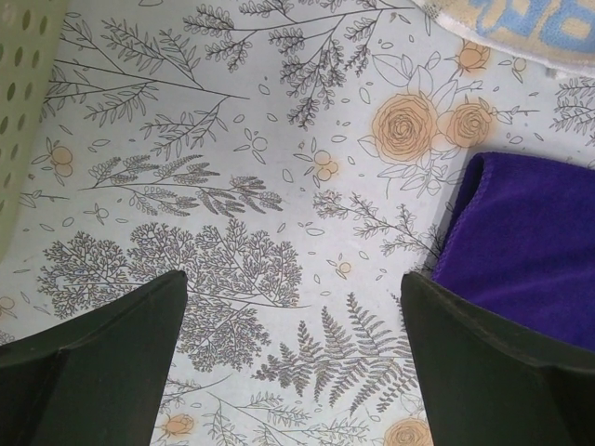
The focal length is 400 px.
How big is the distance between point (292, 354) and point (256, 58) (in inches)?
7.40

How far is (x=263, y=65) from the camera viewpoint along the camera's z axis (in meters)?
0.214

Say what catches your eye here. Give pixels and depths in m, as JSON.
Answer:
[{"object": "purple towel", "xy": [583, 251], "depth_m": 0.272}]

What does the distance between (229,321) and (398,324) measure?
4.55 inches

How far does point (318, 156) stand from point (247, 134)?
42 millimetres

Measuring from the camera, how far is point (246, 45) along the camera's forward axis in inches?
8.26

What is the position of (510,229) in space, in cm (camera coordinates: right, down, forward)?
(13.9, 0.5, 25.9)

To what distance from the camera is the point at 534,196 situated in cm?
25.5

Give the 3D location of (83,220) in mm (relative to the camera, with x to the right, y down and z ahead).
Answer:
(-121, -1, 226)

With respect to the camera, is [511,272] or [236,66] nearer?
[236,66]

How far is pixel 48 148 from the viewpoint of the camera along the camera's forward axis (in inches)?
8.35

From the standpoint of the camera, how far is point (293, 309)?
261mm

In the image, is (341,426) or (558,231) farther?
(341,426)

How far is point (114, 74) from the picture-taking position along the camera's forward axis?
0.206m

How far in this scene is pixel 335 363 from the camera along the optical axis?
0.278 m

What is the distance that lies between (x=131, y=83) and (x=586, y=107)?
268 mm

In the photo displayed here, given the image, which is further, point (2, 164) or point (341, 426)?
point (341, 426)

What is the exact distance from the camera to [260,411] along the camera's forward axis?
11.13 inches
